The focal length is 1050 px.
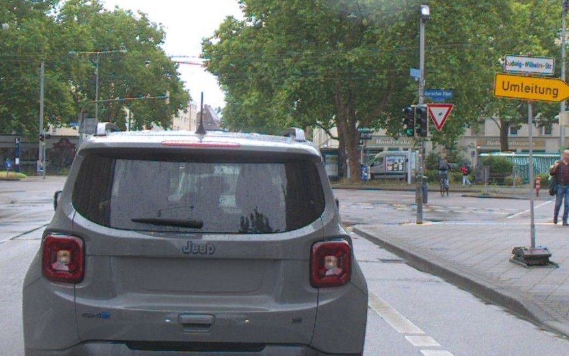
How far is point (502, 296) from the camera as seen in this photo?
40.7ft

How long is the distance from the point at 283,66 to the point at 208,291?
216 feet

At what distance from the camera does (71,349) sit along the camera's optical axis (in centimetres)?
493

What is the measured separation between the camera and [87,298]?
4877mm

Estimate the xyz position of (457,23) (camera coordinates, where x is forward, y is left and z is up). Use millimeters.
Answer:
(69078, -11383, 9668)

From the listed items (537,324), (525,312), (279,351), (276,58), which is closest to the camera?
(279,351)

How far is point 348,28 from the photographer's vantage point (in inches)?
3064

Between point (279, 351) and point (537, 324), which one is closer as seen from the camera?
point (279, 351)

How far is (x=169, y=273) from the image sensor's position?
4.95 metres

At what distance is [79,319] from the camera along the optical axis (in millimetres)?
4856

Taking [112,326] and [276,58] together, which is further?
[276,58]

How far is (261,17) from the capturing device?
77985 mm

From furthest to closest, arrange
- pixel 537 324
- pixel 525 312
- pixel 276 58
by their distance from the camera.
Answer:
pixel 276 58 → pixel 525 312 → pixel 537 324

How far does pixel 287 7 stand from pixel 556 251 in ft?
178

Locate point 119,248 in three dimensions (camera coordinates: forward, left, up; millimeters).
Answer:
(4873, 767, -313)

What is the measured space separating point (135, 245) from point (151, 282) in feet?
0.61

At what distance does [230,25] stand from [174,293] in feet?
239

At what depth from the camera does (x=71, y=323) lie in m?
4.89

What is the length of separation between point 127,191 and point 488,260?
12.1 meters

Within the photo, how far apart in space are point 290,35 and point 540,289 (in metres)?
60.3

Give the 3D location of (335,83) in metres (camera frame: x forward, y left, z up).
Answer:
(77.32, -3.75, 6.62)

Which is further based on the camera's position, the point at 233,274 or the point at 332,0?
the point at 332,0

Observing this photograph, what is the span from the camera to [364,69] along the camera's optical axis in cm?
7337
